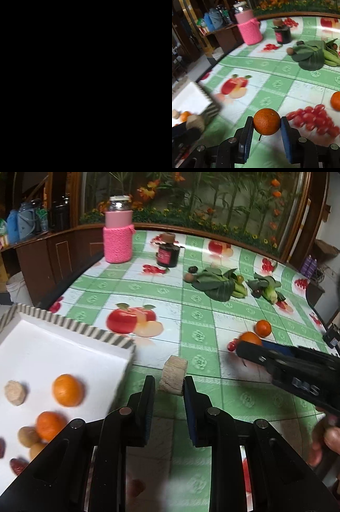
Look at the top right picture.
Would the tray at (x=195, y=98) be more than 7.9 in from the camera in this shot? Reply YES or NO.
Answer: YES
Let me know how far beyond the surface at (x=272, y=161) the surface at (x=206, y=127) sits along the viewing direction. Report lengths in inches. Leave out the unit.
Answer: 3.1
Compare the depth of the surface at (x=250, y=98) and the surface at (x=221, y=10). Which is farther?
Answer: surface at (x=221, y=10)
